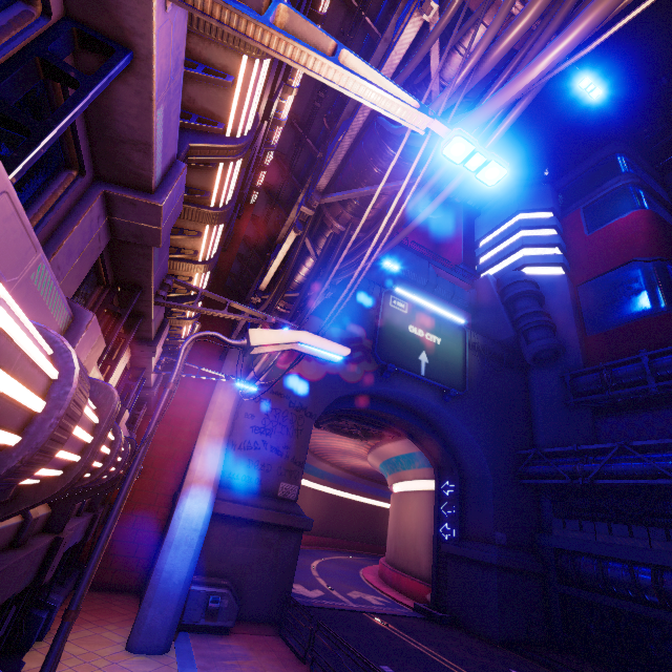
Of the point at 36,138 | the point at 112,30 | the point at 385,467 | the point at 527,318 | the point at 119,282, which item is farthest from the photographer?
the point at 385,467

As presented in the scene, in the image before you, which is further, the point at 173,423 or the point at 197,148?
the point at 173,423

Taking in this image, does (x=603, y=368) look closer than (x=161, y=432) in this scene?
No

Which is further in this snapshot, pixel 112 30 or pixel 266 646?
pixel 266 646

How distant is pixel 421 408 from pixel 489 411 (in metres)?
5.31

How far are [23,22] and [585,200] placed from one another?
42664 mm

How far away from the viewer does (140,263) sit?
5.08m

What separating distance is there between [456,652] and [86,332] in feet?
67.6

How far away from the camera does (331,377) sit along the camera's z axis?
19500 millimetres

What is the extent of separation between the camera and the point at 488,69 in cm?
405

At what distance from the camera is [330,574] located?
29219 millimetres

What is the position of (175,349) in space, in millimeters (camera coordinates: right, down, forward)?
(-6102, 500, 12805)

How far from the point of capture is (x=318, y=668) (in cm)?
1055

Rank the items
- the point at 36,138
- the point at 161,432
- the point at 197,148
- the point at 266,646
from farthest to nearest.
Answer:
1. the point at 161,432
2. the point at 266,646
3. the point at 197,148
4. the point at 36,138

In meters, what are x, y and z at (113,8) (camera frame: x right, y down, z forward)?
(-1.54, -2.27, 2.33)

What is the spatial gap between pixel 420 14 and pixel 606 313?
31.2m

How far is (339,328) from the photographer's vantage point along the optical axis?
2102 cm

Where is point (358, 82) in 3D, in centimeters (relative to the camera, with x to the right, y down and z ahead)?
(19, -215, 285)

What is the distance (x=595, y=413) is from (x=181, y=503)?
2829 cm

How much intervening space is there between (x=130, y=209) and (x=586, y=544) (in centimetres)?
2673

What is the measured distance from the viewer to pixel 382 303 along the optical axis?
73.3 feet

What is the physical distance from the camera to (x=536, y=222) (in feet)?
114

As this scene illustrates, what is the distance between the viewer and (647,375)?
21.5 metres
